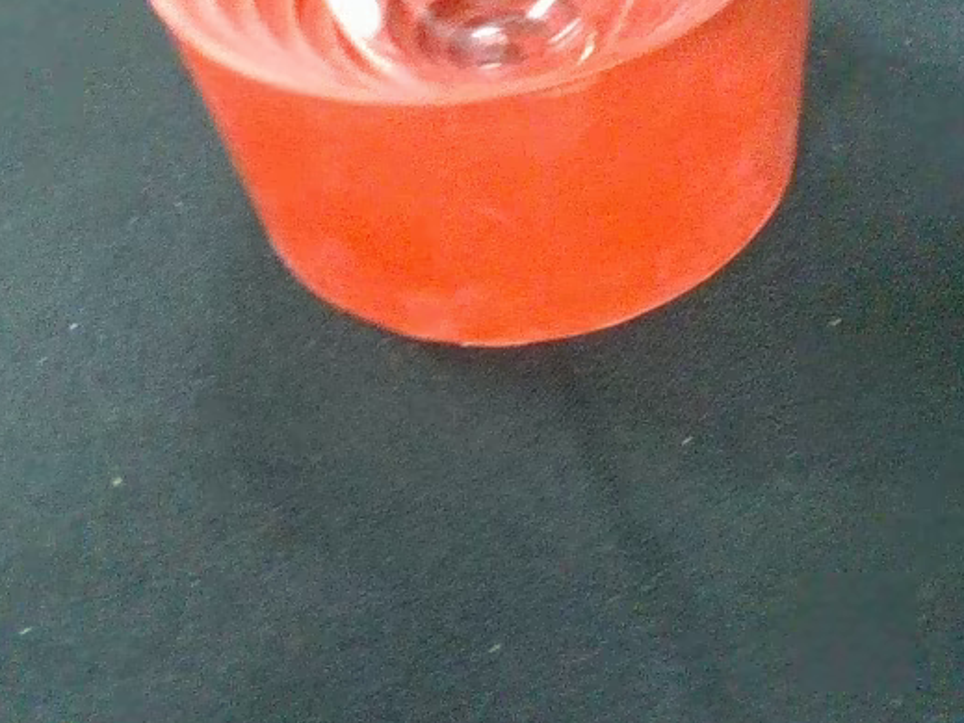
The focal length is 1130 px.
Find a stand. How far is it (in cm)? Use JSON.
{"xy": [498, 192], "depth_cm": 14.4}
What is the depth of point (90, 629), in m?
0.153
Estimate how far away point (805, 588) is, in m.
0.140
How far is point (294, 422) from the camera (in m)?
0.168
